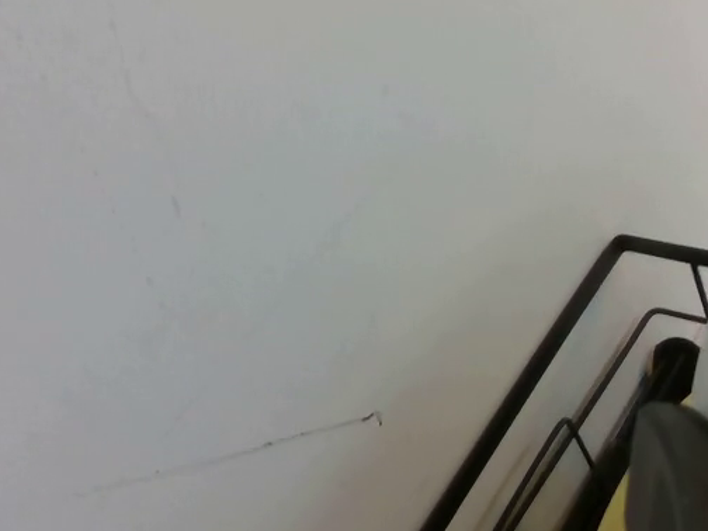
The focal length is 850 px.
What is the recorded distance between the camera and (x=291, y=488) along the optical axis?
307 millimetres

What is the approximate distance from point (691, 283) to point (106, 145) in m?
0.356

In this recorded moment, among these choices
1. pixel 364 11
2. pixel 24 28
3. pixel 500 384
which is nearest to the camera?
pixel 24 28

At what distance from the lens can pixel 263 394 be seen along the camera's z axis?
0.289 meters

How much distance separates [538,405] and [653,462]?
30.7 cm

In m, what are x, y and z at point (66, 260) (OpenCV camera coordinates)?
(-0.078, -0.001, 0.235)

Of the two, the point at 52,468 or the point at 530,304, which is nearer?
the point at 52,468

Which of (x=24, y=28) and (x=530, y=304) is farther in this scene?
(x=530, y=304)

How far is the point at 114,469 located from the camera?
0.258 meters

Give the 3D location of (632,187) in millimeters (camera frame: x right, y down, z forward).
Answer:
(138, -39, 420)

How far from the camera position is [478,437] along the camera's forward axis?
1.235ft

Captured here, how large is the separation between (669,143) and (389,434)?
219mm

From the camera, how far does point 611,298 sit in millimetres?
426

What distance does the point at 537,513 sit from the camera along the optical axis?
42.0 cm

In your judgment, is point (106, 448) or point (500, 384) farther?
point (500, 384)

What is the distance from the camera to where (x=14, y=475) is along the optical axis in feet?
0.781

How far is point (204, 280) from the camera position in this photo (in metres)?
0.265

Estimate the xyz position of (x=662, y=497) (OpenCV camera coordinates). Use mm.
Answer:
(35, 27, 98)

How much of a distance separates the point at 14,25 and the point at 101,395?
104mm

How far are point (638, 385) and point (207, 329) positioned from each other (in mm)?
279

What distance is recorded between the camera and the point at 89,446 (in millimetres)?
251

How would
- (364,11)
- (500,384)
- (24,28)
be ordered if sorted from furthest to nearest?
(500,384) → (364,11) → (24,28)

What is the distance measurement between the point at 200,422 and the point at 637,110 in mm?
260
